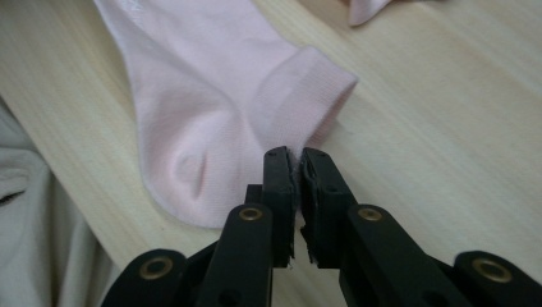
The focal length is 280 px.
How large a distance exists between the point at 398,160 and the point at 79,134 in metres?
0.15

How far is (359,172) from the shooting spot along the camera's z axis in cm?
12.2

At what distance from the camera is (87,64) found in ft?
0.47

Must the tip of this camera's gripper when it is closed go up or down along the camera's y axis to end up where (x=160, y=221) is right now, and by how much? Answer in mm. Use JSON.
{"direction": "down", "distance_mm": 24}

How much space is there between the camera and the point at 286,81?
99 mm

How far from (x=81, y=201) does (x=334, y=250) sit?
0.12 m

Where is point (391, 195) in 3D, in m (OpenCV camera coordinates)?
(0.052, 0.018, 0.118)

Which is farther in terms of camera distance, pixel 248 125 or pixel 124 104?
pixel 124 104

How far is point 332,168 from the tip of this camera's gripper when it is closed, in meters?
0.03

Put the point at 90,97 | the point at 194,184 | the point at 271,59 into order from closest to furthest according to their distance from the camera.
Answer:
the point at 194,184
the point at 271,59
the point at 90,97

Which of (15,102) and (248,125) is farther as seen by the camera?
(15,102)

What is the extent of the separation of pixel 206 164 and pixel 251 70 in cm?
4.6

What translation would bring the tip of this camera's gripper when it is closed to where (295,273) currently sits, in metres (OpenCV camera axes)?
(0.002, 0.042, 0.000)

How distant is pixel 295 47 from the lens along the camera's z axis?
0.14 meters

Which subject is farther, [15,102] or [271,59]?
[15,102]

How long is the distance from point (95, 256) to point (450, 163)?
19.0 cm

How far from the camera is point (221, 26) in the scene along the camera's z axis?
132 mm

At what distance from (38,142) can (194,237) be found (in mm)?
96

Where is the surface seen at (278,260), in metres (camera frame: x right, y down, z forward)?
(0.002, 0.029, 0.074)

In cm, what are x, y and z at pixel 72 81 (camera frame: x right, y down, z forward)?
(-10.2, -3.7, 14.2)

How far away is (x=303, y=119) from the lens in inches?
3.77

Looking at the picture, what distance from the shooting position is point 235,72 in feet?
0.39

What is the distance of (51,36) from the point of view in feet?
0.49

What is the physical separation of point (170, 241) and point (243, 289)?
8.2 centimetres

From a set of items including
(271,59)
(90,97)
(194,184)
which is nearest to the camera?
(194,184)

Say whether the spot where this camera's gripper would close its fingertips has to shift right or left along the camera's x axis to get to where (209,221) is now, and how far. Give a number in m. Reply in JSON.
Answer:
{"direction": "left", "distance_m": 0.031}

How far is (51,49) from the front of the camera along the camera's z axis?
0.15 m
